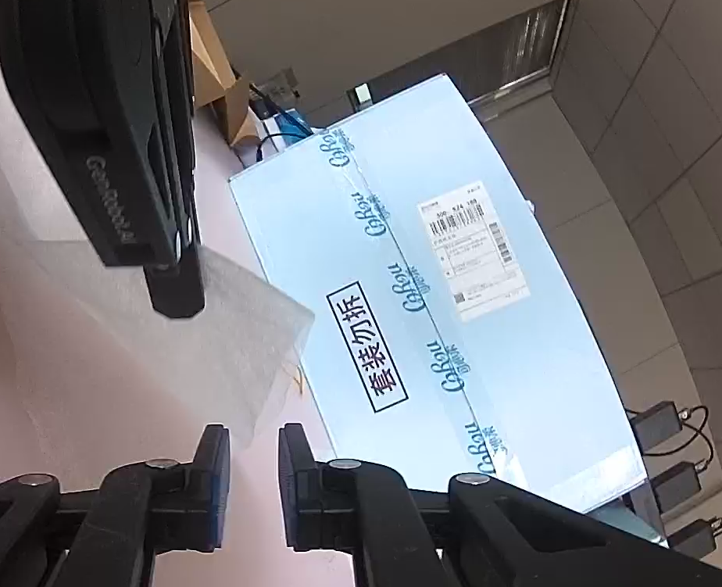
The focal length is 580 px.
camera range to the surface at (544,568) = 64 mm
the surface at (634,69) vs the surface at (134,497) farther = the surface at (634,69)
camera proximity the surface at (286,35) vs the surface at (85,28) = the surface at (85,28)
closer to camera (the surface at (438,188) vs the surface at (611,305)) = the surface at (438,188)
